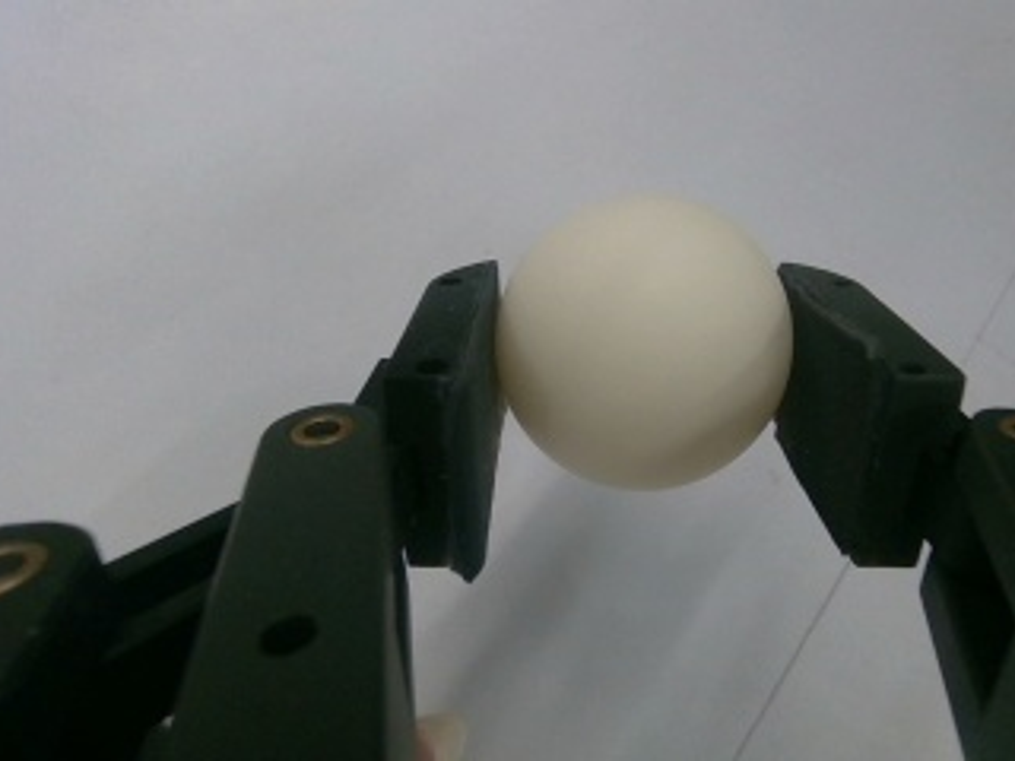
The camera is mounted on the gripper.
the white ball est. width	41 mm.
